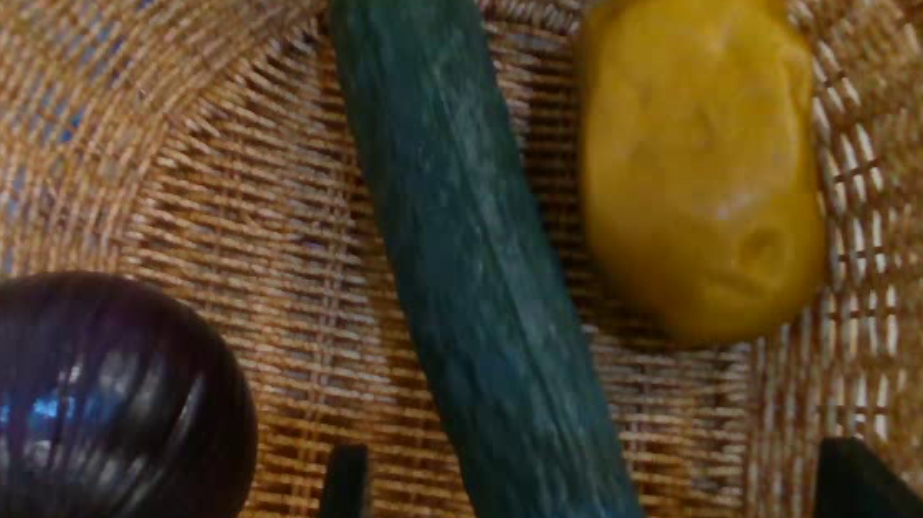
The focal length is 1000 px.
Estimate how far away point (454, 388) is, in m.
0.228
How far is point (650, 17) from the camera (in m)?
0.232
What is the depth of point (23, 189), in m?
0.265
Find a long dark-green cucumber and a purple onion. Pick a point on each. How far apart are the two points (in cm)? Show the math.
Long dark-green cucumber: at (485, 315), depth ≈ 22.3 cm
Purple onion: at (66, 431), depth ≈ 19.8 cm
Gap across the image ≈ 8.7 cm
Depth gap = 22.3 - 19.8 = 2.5 cm
Total distance = √(gap across the image² + depth gap²) = √(8.7² + 2.5²) = 9.1 cm
